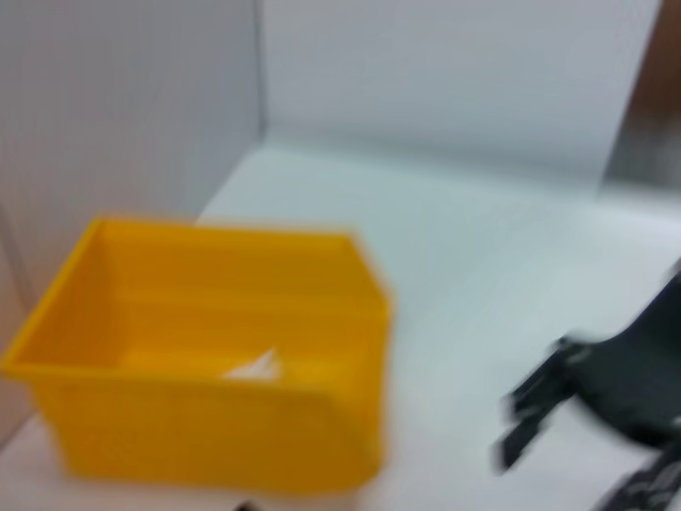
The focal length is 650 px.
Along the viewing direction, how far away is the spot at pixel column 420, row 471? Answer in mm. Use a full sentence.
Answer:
By my estimate, the spot at pixel column 420, row 471 is 410 millimetres from the camera.
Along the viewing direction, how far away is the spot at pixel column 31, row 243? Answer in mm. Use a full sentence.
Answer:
By my estimate, the spot at pixel column 31, row 243 is 407 millimetres from the camera.
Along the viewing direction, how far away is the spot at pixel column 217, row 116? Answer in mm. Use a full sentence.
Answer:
By my estimate, the spot at pixel column 217, row 116 is 603 millimetres from the camera.
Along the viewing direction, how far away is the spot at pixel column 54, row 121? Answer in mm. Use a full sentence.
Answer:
By my estimate, the spot at pixel column 54, row 121 is 405 millimetres from the camera.
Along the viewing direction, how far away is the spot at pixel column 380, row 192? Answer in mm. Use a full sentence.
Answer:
By my estimate, the spot at pixel column 380, row 192 is 593 millimetres from the camera.
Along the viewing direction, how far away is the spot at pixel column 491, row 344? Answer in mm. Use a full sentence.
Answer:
By my estimate, the spot at pixel column 491, row 344 is 472 millimetres from the camera.
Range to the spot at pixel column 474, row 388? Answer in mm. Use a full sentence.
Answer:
The camera is separated from the spot at pixel column 474, row 388 by 448 millimetres.
